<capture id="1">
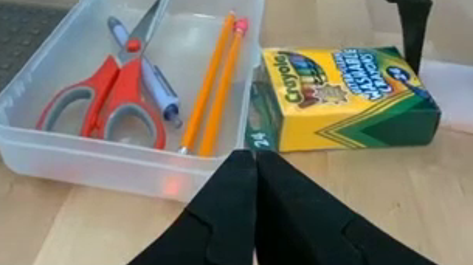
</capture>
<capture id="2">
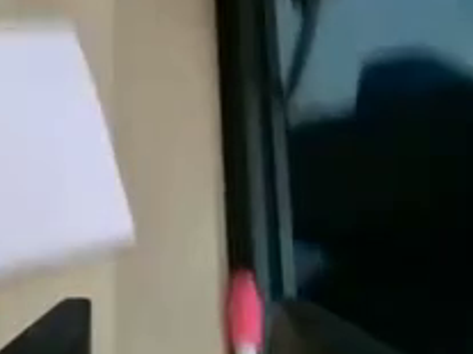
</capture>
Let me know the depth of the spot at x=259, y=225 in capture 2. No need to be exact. 28cm.
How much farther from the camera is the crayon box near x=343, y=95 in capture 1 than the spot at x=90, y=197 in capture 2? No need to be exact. 7cm.
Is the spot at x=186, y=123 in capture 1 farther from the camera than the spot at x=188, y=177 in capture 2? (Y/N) Y.
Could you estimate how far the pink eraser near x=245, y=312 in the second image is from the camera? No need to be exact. 27cm.
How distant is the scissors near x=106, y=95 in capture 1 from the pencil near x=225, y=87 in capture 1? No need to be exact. 8cm.
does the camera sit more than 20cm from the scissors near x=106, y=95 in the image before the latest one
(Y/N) Y.
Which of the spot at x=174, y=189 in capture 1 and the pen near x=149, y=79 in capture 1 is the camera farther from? The pen near x=149, y=79 in capture 1.
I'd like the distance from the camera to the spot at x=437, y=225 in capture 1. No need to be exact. 27cm.
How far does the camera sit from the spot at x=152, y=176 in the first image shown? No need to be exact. 25cm.
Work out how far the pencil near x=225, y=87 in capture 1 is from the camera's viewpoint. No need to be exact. 33cm.
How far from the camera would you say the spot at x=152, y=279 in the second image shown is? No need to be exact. 25cm.
